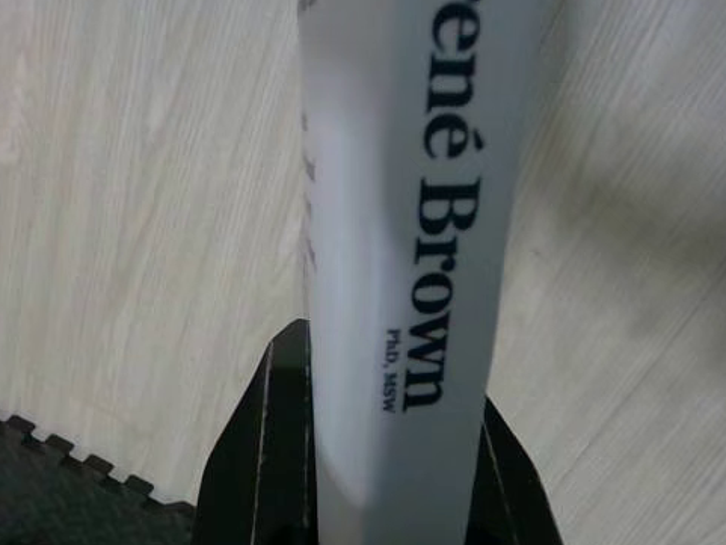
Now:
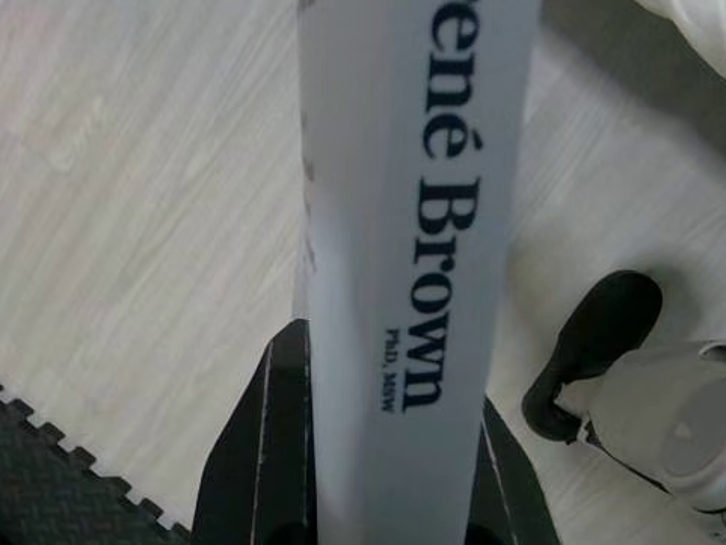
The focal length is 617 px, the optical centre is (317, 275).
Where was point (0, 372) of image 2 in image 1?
[26, 409]
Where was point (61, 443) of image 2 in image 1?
[112, 474]
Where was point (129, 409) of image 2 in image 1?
[171, 426]
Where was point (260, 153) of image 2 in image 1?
[232, 72]
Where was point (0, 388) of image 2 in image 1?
[33, 426]
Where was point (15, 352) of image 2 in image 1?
[34, 385]
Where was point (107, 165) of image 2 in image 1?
[57, 141]
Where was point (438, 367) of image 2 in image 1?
on the gripper
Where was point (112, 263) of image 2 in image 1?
[100, 261]
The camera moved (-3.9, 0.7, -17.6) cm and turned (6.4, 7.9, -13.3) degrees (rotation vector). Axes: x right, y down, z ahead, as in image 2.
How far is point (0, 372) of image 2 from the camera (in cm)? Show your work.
Match in image 1: (26, 409)
Lens distortion: small
With the camera's turn undone = (26, 409) rotated by (-6.4, -7.9, 13.3) degrees = (-130, 407)
Disparity in x = -130 − 0 = -130 px
Pixels from centre = -130 − 317 = -447 px
Depth = (focal length × move right − pixels from centre × move ahead) ÷ disparity = (617 × (-3.9) − (-447) × (-17.6)) ÷ (-130) = (-2406.3 − 7867.2) ÷ (-130) = -10273.5 ÷ (-130) = 79.0 cm
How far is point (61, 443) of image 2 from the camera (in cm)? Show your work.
Match in image 1: (112, 474)
Lens distortion: small
With the camera's turn undone = (112, 474) rotated by (-6.4, -7.9, 13.3) degrees = (-52, 499)
Disparity in x = -52 − 61 = -113 px
Pixels from centre = -52 − 317 = -369 px
Depth = (focal length × move right − pixels from centre × move ahead) ÷ disparity = (617 × (-3.9) − (-369) × (-17.6)) ÷ (-113) = (-2406.3 − 6494.4) ÷ (-113) = -8900.7 ÷ (-113) = 78.8 cm
